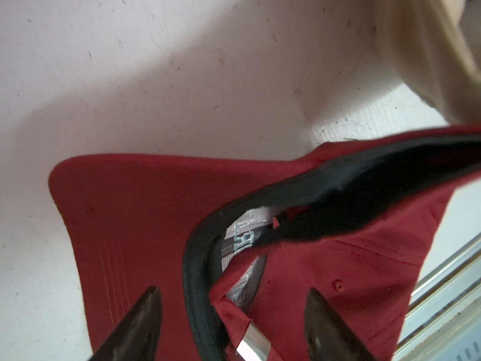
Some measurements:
In the wrist view, how should the gripper be shifted to sit in line with the silver metal buckle at 251,345? Measure in millimetres.
Answer: right 14; down 86
fingertips to the silver metal buckle at 251,345, forward component along the approach axis only? Measure in millimetres. Digits only.
Answer: 31
